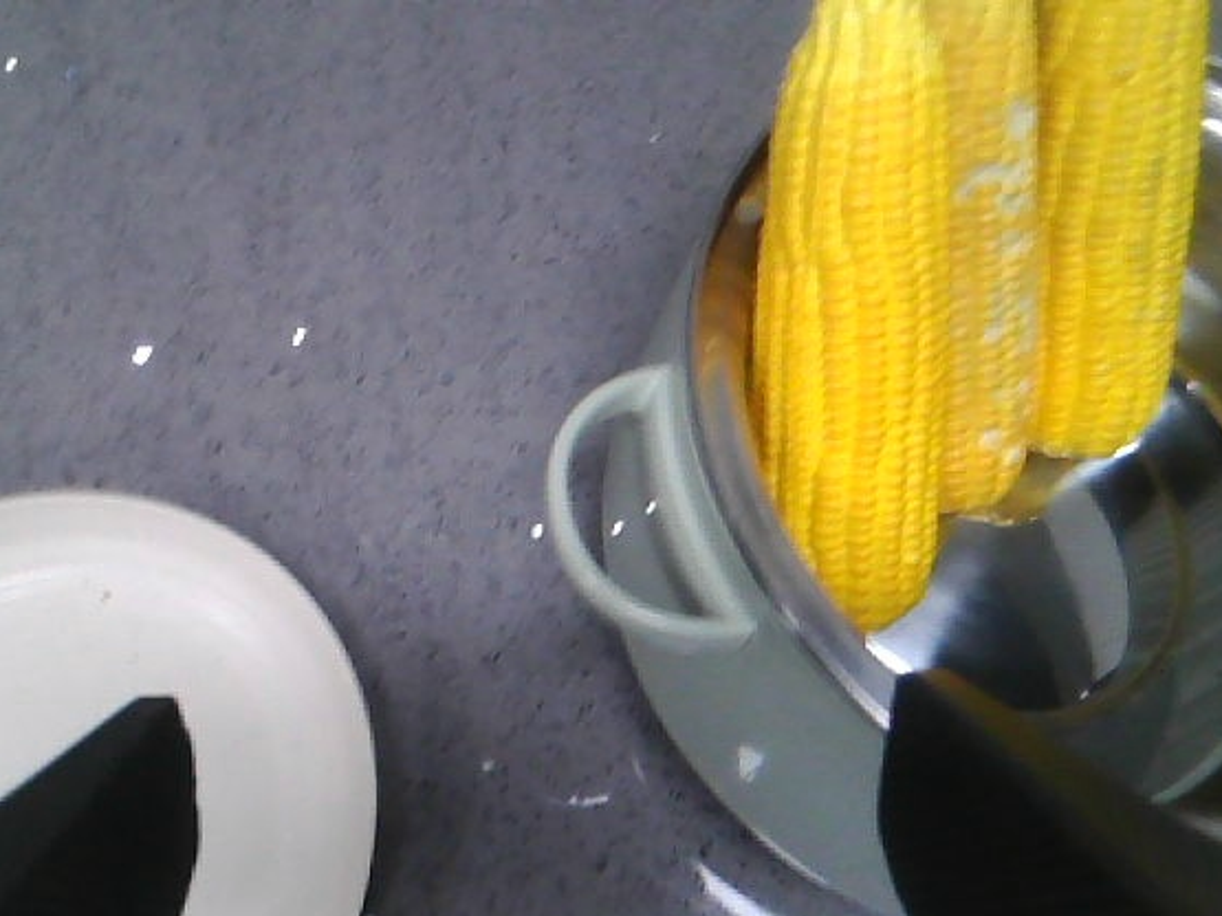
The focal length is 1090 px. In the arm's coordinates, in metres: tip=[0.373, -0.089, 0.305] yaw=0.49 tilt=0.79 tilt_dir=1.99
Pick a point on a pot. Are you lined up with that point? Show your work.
Pot: pixel (1102, 606)
Spot straight below the gripper: (460, 882)
Gap right in the image ≈ 0.205 m
Gap up in the image ≈ 0.085 m
Image right, in the arm's axes = (cos(yaw), sin(yaw)) = (cos(0.49), sin(0.49)) = (0.882, 0.471)
Image up, in the arm's axes = (-sin(yaw), cos(yaw)) = (-0.471, 0.882)
Move = gap right * image right + gap up * image up = 0.205 * (0.882, 0.471) + 0.085 * (-0.471, 0.882) = (0.141, 0.172) m
Target = tip + move = (0.373, -0.089) + (0.141, 0.172) = (0.514, 0.083) m
Length of the move = sqrt(0.141^2 + 0.172^2) = 0.222 m
Lined up (within 0.02 m)? 0.222 >= 0.02, so no
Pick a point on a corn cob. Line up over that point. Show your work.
Corn cob: pixel (1121, 60)
Spot straight below the gripper: (460, 882)
Gap right in the image ≈ 0.156 m
Gap up in the image ≈ 0.190 m
Image right, in the arm's axes = (cos(yaw), sin(yaw)) = (cos(0.49), sin(0.49)) = (0.882, 0.471)
Image up, in the arm's axes = (-sin(yaw), cos(yaw)) = (-0.471, 0.882)
Move = gap right * image right + gap up * image up = 0.156 * (0.882, 0.471) + 0.190 * (-0.471, 0.882) = (0.048, 0.241) m
Target = tip + move = (0.373, -0.089) + (0.048, 0.241) = (0.421, 0.152) m
Length of the move = sqrt(0.048^2 + 0.241^2) = 0.246 m
Already lined up (within 0.02 m)? 0.246 >= 0.02, so no
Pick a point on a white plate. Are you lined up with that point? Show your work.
White plate: pixel (16, 617)
Spot straight below the gripper: (460, 882)
Gap right in the image ≈ -0.142 m
Gap up in the image ≈ 0.077 m
Image right, in the arm's axes = (cos(yaw), sin(yaw)) = (cos(0.49), sin(0.49)) = (0.882, 0.471)
Image up, in the arm's axes = (-sin(yaw), cos(yaw)) = (-0.471, 0.882)
Move = gap right * image right + gap up * image up = -0.142 * (0.882, 0.471) + 0.077 * (-0.471, 0.882) = (-0.162, 0.001) m
Target = tip + move = (0.373, -0.089) + (-0.162, 0.001) = (0.211, -0.088) m
Length of the move = sqrt((-0.162)^2 + 0.001^2) = 0.162 m
Lined up (within 0.02 m)? 0.162 >= 0.02, so no
